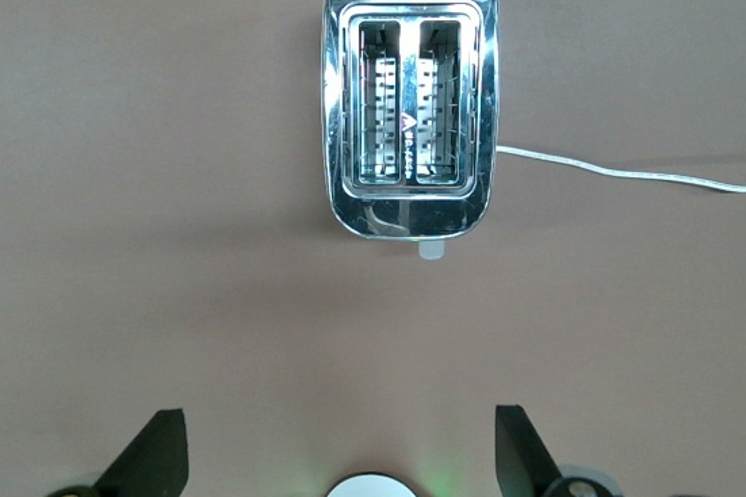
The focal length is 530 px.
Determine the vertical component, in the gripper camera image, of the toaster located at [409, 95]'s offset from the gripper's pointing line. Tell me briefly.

Around 13.9 centimeters up, I think.

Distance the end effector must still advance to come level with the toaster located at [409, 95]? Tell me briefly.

Something like 31.5 centimeters.

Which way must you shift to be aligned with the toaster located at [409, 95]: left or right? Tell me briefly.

It's right for the toaster located at [409, 95].

